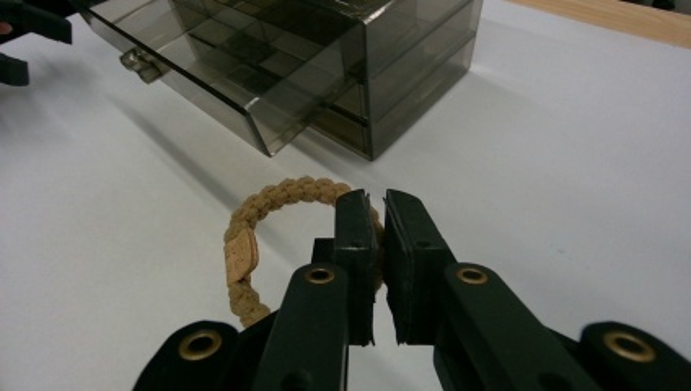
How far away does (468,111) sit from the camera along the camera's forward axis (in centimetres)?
27.9

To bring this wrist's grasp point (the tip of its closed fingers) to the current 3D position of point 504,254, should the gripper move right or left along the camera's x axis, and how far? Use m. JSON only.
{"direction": "right", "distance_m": 0.083}

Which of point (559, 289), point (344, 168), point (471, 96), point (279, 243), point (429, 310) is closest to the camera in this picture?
point (429, 310)

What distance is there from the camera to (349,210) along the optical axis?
0.302ft

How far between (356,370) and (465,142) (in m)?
0.172

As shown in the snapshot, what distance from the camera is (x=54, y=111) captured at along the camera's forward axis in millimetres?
348

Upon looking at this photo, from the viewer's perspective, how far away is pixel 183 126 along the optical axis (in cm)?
31.0

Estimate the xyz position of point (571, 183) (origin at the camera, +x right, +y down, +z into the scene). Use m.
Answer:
(0.147, -0.008, 0.228)

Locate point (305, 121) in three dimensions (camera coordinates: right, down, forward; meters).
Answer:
(-0.021, -0.039, 0.187)

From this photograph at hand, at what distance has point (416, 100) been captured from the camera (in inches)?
10.11

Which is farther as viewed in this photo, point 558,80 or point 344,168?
point 558,80

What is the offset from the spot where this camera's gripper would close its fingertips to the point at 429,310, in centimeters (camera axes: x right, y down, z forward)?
(0.9, 1.8, -3.6)

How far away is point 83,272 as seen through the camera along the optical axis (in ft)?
0.756

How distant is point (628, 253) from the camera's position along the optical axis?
0.196 m

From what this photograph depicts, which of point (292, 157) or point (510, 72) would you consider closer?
point (292, 157)

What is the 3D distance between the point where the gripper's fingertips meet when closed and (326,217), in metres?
0.123

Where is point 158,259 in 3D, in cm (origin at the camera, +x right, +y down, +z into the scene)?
(-12.1, 4.2, 23.0)

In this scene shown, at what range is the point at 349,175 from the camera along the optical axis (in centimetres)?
25.4

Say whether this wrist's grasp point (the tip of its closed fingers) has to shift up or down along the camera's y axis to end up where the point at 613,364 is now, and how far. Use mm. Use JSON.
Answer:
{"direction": "down", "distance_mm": 17}

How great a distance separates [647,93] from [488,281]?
301mm

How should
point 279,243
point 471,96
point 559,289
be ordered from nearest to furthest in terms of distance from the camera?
point 559,289, point 279,243, point 471,96

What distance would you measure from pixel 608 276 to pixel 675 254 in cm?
4.0

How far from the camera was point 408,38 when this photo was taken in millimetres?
208

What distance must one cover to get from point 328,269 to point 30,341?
236mm

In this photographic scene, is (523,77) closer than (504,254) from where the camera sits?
No

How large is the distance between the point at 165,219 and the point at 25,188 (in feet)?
0.458

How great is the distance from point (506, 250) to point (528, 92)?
0.490ft
